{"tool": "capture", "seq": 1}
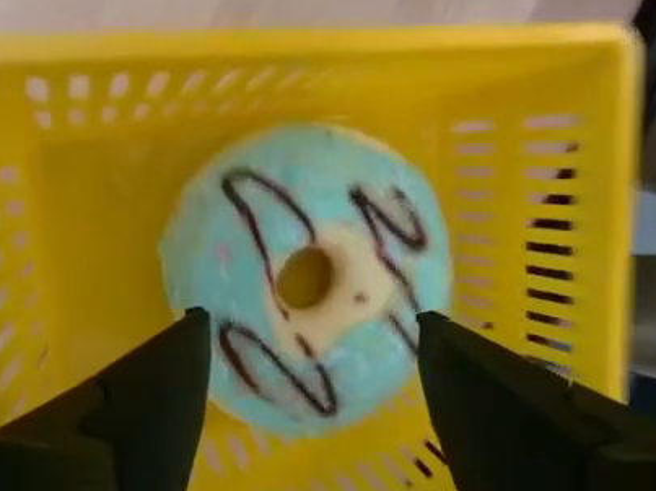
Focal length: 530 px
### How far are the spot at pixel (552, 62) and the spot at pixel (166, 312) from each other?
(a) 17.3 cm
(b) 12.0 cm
(b) 12.0 cm

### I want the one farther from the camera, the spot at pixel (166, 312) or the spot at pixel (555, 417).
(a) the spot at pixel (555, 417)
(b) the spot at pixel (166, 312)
(b) the spot at pixel (166, 312)

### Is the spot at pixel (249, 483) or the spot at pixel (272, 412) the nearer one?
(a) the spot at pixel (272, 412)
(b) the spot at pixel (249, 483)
(a) the spot at pixel (272, 412)

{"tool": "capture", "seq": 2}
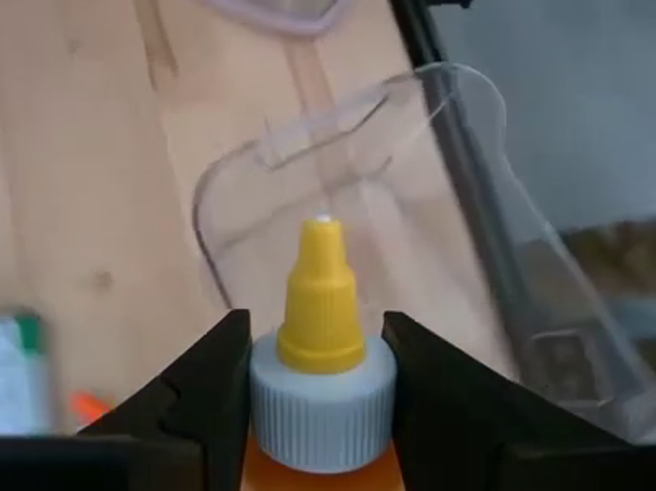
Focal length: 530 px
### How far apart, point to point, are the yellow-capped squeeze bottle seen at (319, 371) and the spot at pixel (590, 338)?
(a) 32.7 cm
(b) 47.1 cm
(a) 32.7 cm

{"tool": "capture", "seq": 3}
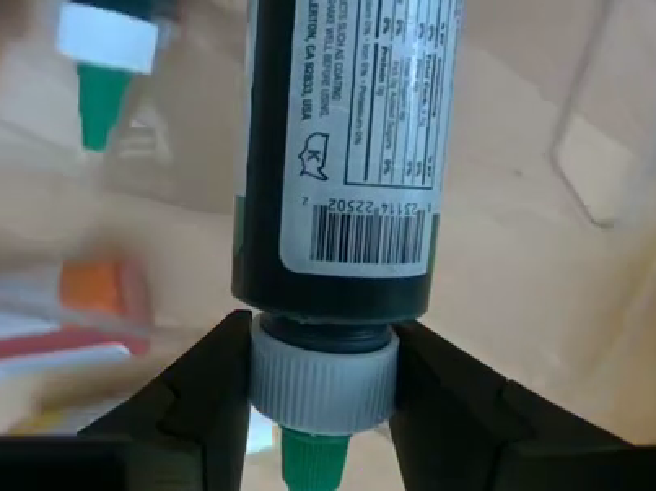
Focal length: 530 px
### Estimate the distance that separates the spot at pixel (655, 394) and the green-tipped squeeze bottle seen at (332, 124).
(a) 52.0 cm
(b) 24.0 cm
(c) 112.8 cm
(b) 24.0 cm

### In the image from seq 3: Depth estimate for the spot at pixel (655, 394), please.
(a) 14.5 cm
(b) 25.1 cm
(b) 25.1 cm

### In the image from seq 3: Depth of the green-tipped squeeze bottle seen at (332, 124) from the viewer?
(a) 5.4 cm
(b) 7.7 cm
(b) 7.7 cm

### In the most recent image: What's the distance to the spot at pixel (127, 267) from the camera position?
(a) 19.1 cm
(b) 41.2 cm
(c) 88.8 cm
(a) 19.1 cm

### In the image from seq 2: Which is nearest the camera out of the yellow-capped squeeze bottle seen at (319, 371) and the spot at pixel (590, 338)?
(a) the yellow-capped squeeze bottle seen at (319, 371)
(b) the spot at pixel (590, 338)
(a) the yellow-capped squeeze bottle seen at (319, 371)

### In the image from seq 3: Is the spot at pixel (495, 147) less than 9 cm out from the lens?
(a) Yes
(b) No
(b) No

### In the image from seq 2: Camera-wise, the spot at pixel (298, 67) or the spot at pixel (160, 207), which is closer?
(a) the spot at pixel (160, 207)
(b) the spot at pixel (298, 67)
(a) the spot at pixel (160, 207)

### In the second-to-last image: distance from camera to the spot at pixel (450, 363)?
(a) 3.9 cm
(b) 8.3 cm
(b) 8.3 cm

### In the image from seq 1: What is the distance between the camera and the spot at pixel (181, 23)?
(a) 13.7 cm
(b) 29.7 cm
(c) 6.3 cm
(a) 13.7 cm

